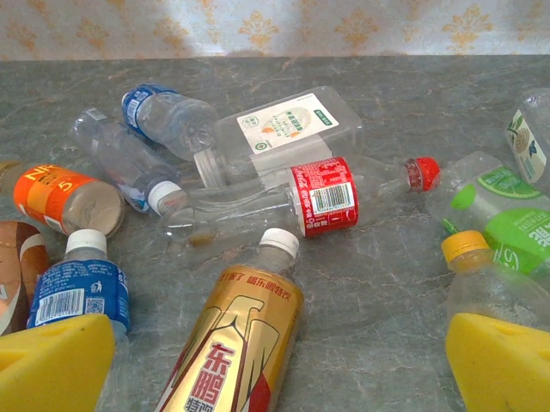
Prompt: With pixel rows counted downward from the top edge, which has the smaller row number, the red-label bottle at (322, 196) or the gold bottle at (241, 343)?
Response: The red-label bottle

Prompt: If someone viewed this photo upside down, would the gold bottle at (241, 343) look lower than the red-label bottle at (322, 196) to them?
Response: No

